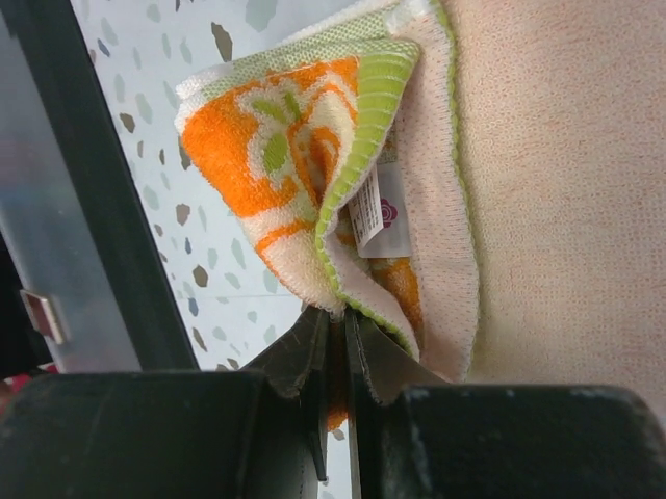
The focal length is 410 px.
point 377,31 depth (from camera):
11.6 cm
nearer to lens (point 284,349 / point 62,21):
point 284,349
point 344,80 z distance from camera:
12.3 cm
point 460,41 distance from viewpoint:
11.0 cm
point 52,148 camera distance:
36.5 cm
